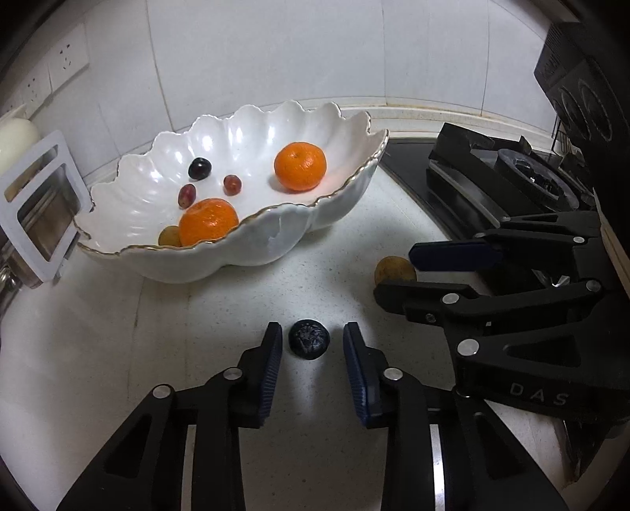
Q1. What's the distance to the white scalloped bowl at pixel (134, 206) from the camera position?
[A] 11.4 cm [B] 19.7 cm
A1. [B]

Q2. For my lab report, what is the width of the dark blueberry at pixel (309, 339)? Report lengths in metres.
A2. 0.022 m.

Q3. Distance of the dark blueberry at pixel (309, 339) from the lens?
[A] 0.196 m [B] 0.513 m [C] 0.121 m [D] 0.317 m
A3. [C]

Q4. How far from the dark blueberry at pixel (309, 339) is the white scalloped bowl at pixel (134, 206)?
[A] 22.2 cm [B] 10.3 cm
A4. [A]

